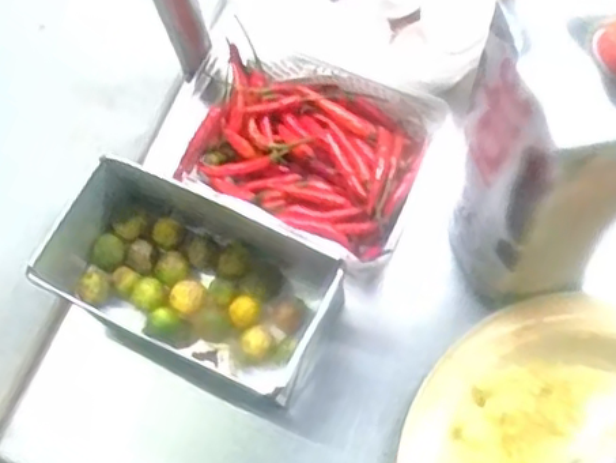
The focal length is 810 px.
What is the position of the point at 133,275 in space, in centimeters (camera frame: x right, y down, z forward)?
(-10.7, 2.7, 50.2)

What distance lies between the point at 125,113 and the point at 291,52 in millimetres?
118

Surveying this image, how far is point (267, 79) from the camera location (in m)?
0.53

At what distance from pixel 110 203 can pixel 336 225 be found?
13.8cm

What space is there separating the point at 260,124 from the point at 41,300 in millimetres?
178

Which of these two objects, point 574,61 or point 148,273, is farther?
point 148,273

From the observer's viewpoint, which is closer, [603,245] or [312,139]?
[312,139]

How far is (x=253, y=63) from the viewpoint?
1.732ft

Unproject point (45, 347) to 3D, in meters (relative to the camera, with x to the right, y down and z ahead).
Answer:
(-0.165, 0.073, 0.516)

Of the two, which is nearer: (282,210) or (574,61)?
(574,61)

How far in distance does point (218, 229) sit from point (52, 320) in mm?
119

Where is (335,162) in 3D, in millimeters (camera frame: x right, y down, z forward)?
(17, -43, 504)

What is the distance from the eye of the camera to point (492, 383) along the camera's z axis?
1.466ft

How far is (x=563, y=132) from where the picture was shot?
0.31 meters

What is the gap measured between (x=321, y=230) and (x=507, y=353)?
131 millimetres

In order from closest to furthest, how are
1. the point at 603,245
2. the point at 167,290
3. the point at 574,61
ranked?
the point at 574,61
the point at 167,290
the point at 603,245

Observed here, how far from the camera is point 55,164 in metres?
0.53

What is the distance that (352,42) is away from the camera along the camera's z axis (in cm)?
54.4

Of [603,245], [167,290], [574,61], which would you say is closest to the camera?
[574,61]

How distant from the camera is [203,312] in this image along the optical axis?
495 millimetres

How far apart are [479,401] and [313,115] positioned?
204mm

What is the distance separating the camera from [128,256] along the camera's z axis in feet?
1.65

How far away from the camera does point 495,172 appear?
0.39 metres
